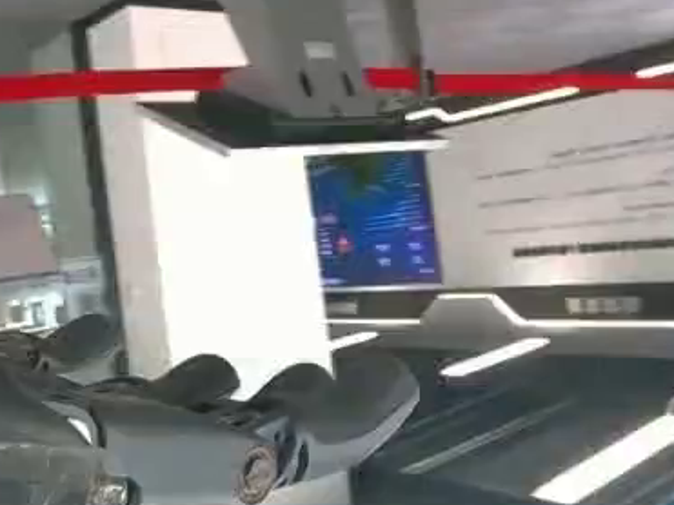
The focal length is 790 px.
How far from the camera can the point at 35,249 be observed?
148.5 cm

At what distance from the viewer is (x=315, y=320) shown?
396.4cm

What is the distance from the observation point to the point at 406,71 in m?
1.771

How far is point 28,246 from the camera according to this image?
1481mm

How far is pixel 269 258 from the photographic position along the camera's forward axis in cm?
378.7

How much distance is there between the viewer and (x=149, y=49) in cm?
341.5

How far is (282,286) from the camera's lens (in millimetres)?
3828
